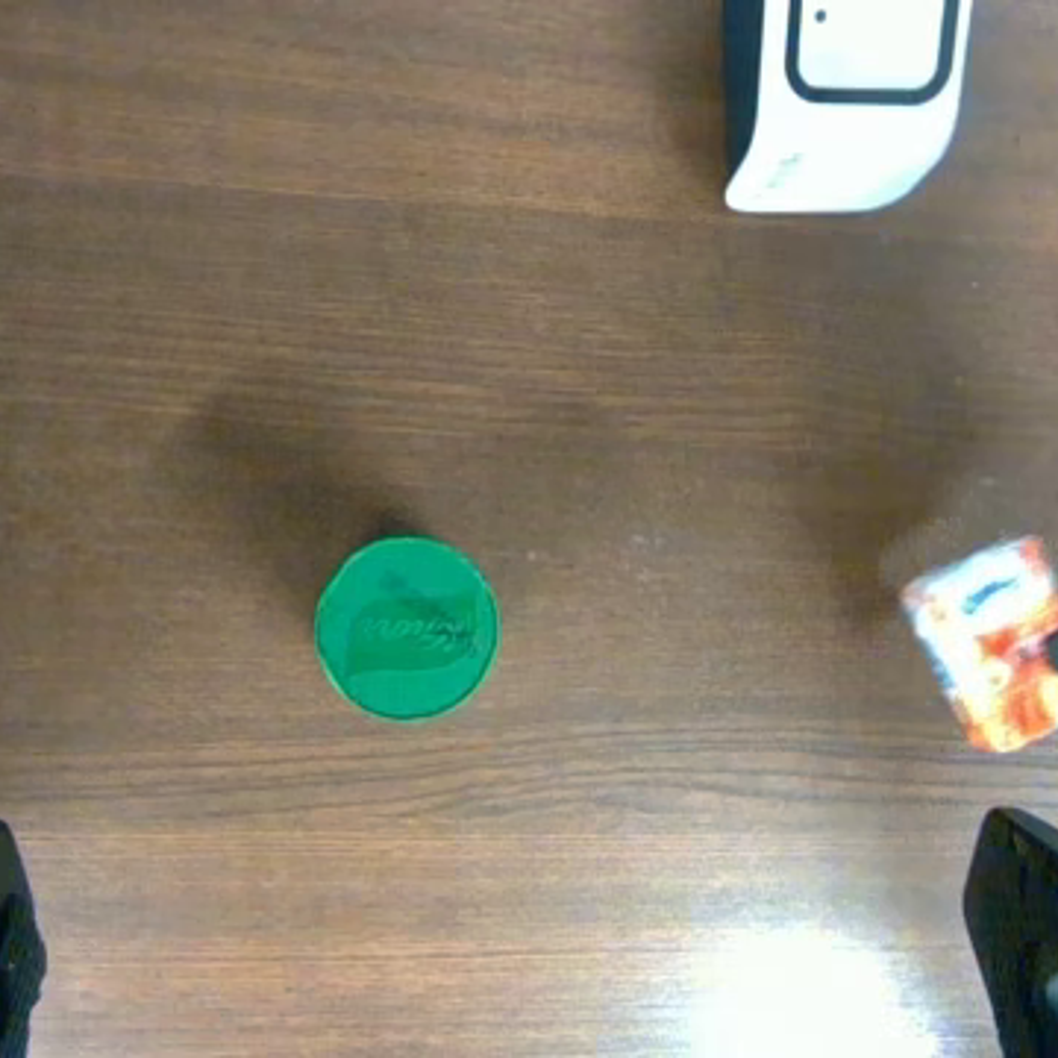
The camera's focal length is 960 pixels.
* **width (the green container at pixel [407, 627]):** 6.5 cm
